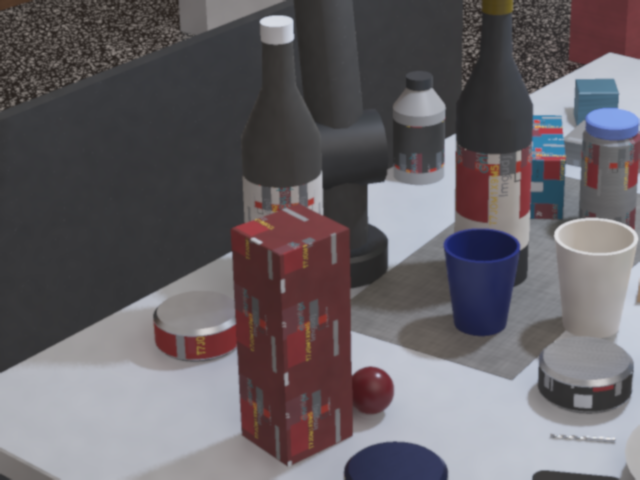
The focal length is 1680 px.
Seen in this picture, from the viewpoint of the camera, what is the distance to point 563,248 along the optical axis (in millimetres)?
1570

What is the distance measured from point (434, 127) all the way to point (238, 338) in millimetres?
562

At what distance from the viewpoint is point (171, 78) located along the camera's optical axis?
79.61 inches

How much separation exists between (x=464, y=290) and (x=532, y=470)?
235 millimetres

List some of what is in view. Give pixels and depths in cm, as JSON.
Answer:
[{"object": "can", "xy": [585, 375], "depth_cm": 147.9}, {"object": "bottle", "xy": [495, 138], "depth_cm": 162.3}]

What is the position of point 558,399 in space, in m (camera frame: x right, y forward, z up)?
(0.212, 1.489, -0.142)

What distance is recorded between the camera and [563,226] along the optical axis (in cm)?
160.7

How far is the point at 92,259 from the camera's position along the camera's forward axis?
2.003 m

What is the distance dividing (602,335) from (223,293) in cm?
38.4

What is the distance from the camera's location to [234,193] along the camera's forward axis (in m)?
2.173

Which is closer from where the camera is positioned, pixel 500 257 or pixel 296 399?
pixel 296 399

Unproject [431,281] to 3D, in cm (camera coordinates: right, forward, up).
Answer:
(11.4, 171.7, -4.2)

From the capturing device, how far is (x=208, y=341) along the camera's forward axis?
157.3 cm

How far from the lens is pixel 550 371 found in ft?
4.888

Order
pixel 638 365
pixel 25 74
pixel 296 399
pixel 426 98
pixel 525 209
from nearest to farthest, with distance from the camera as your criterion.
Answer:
1. pixel 296 399
2. pixel 638 365
3. pixel 525 209
4. pixel 426 98
5. pixel 25 74

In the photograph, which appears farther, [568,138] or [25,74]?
[25,74]

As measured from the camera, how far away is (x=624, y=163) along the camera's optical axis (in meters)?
1.743

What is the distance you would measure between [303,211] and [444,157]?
564mm
